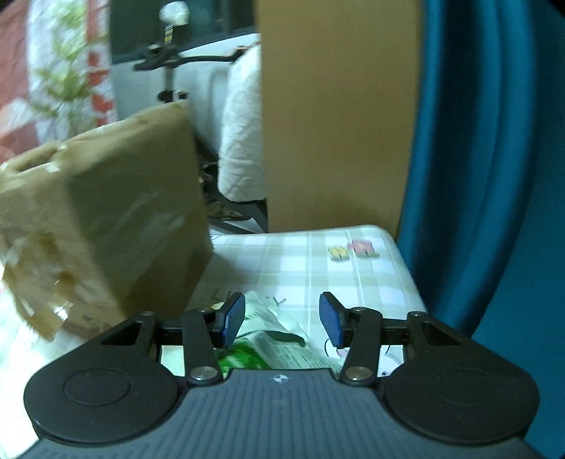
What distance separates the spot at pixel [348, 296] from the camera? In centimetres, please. ~28.4 cm
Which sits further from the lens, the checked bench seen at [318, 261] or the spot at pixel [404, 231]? The spot at pixel [404, 231]
